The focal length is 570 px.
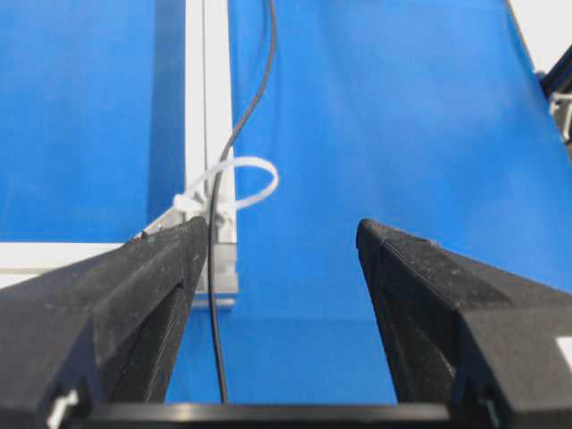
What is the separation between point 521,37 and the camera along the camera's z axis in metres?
0.487

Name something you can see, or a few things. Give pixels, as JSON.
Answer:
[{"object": "wire", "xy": [210, 276]}]

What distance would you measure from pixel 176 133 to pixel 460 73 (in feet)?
0.766

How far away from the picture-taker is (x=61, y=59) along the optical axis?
38.5 centimetres

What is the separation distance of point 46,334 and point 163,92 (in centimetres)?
33.3

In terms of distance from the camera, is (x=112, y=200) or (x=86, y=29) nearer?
(x=112, y=200)

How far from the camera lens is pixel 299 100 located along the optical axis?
408mm

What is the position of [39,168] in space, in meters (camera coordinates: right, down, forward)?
(-0.143, -0.025, 0.344)

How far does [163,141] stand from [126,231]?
0.225 feet

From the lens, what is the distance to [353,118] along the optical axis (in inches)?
16.10

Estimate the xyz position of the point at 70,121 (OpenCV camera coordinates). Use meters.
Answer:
(-0.132, -0.057, 0.364)

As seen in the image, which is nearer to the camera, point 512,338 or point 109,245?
point 512,338

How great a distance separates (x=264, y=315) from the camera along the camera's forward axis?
0.323 metres

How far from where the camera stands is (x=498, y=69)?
0.463 meters

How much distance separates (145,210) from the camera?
0.343 m

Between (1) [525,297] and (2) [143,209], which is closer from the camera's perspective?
(1) [525,297]

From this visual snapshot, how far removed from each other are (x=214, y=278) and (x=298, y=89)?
17.4 cm

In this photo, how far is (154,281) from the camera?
107 millimetres
